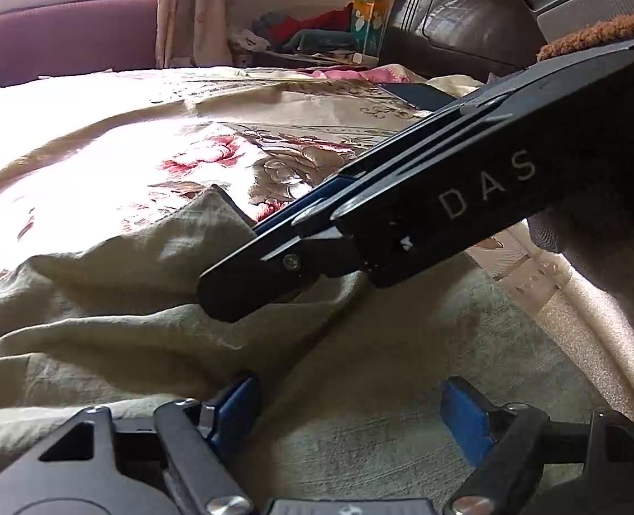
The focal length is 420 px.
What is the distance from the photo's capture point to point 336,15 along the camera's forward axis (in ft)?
5.575

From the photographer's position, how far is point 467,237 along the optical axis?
0.272 ft

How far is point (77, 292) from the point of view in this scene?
161 mm

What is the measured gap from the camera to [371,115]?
599 mm

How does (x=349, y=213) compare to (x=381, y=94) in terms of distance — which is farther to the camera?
(x=381, y=94)

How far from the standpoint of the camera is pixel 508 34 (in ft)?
3.403

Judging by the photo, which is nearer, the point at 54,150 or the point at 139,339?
the point at 139,339

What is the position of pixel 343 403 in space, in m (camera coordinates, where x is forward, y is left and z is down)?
(0.145, -0.009, 0.053)

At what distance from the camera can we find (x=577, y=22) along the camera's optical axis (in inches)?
3.95

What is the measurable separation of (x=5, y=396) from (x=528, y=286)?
27.4 cm

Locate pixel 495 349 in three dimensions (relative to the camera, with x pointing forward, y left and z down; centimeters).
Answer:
(16.2, -7.6, 3.9)

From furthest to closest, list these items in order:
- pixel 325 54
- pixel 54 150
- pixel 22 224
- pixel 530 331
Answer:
pixel 325 54 → pixel 54 150 → pixel 22 224 → pixel 530 331

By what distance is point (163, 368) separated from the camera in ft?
0.444

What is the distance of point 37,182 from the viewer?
0.969ft

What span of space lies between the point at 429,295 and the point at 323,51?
65.72 inches

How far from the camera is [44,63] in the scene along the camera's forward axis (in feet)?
4.688

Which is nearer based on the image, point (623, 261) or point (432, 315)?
point (623, 261)

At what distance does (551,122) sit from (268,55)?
6.070ft

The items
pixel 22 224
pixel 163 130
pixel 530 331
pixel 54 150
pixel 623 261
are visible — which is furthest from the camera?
pixel 163 130

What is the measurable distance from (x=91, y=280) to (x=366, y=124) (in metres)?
0.475

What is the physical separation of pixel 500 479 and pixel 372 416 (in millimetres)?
82

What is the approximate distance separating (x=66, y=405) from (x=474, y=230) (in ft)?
0.428

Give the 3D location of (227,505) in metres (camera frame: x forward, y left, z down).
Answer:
(0.060, 0.016, 0.041)
